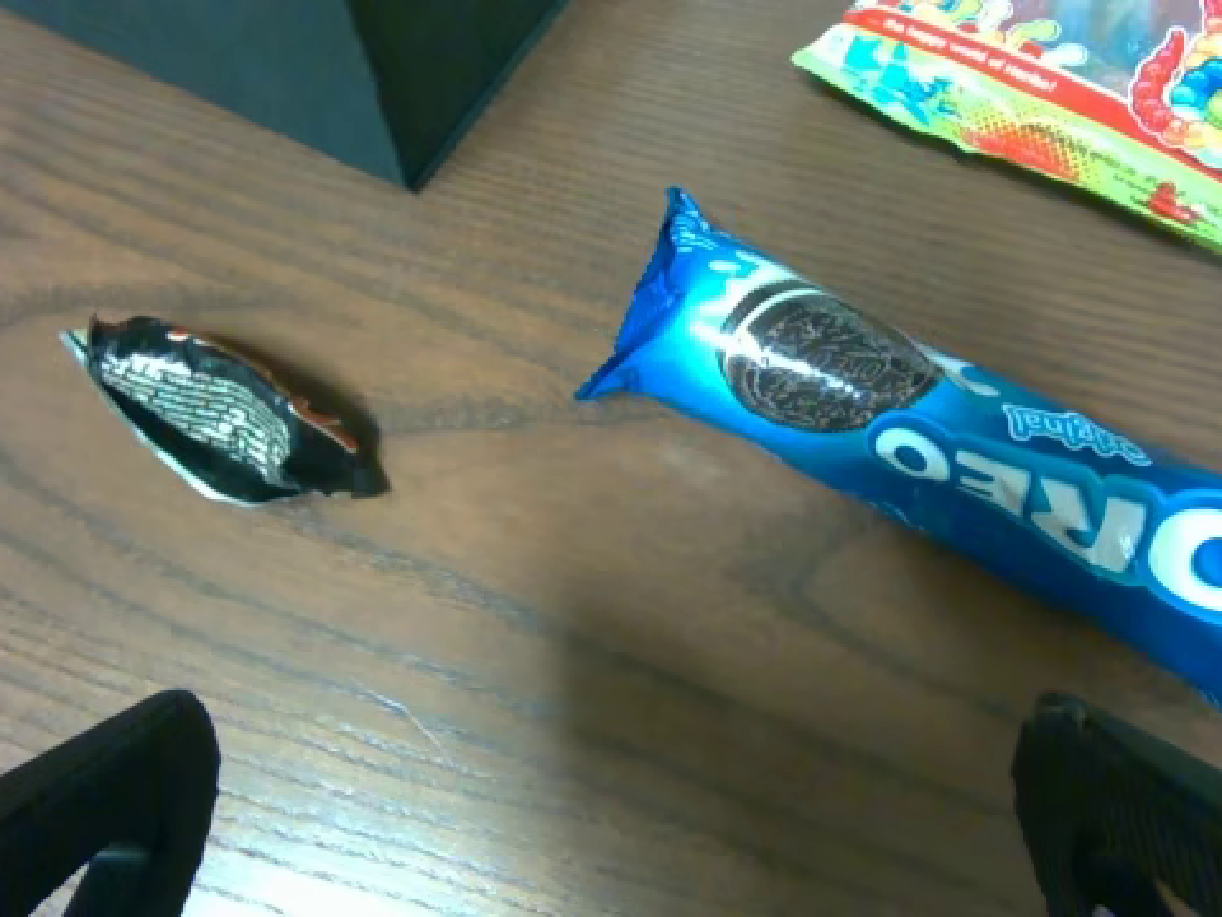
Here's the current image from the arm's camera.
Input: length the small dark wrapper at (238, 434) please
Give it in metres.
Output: Roughly 0.071 m.
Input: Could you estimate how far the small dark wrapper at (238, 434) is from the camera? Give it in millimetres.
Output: Roughly 190 mm.
